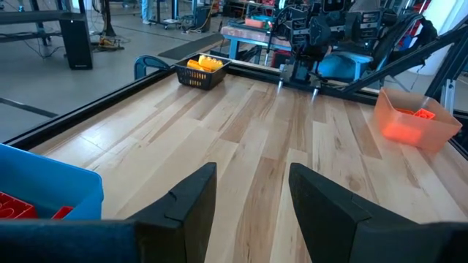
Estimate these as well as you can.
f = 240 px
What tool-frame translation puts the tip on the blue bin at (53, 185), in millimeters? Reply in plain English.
203 millimetres to the left, 80 millimetres down and 116 millimetres forward, relative to the hand.
